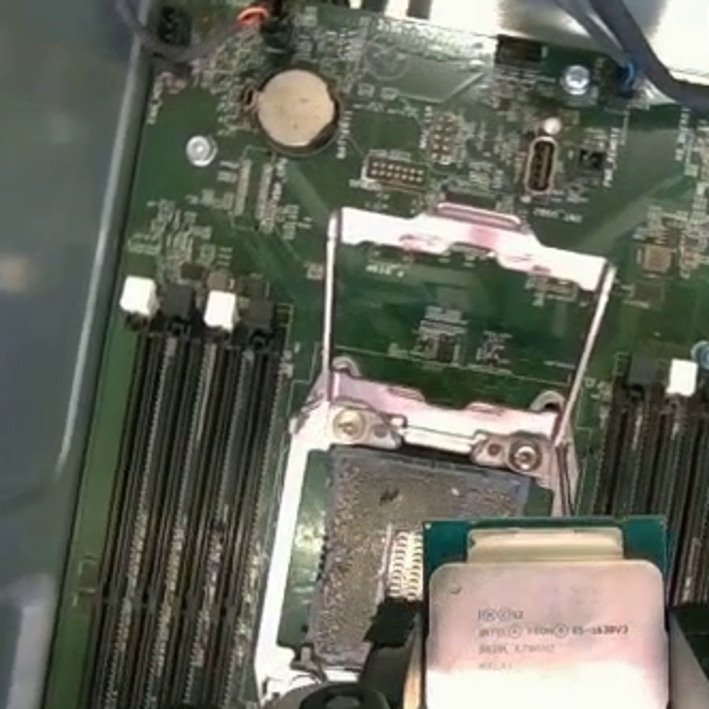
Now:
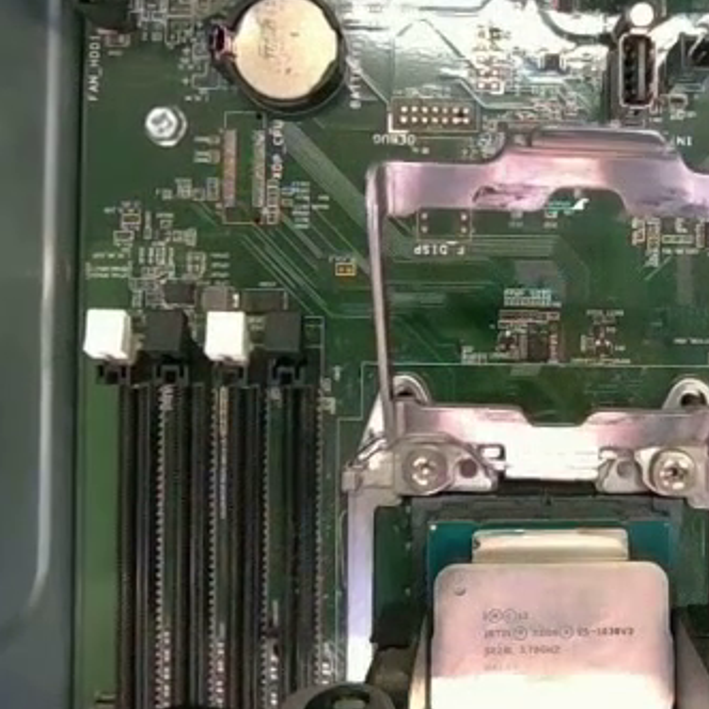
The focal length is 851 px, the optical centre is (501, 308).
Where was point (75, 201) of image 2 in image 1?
[127, 194]
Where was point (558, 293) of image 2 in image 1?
[466, 315]
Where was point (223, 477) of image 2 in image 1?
[202, 409]
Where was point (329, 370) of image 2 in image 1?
[292, 344]
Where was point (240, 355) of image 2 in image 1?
[228, 324]
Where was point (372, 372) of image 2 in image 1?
[321, 350]
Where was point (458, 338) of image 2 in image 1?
[388, 336]
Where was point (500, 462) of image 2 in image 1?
[403, 429]
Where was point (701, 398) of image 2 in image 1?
[557, 406]
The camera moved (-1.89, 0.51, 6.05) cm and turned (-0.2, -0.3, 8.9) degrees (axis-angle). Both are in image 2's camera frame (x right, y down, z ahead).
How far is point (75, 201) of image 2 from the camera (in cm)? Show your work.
In image 1: (127, 194)
Lens distortion: small
Corrected for the turn = (127, 194) rotated by (0.2, 0.3, -8.9) degrees = (119, 250)
Parallax in y = 250 − 201 = 49 px
Pixels from centre = 250 − 308 = -58 px
Depth = (focal length × move down − pixels from centre × move ahead) ÷ parallax = (851 × 0.51 − (-58) × 6.05) ÷ 49 = (434.01 − (-350.9)) ÷ 49 = 784.91 ÷ 49 = 16.0 cm
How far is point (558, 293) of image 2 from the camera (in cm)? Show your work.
In image 1: (466, 315)
Lens distortion: small
Corrected for the turn = (466, 315) rotated by (0.2, 0.3, -8.9) degrees = (472, 317)
Parallax in x = 472 − 558 = -86 px
Pixels from centre = 472 − 501 = -29 px
Depth = (focal length × move right − pixels from centre × move ahead) ÷ parallax = (851 × (-1.89) − (-29) × 6.05) ÷ (-86) = (-1608.39 − (-175.45)) ÷ (-86) = -1432.94 ÷ (-86) = 16.7 cm
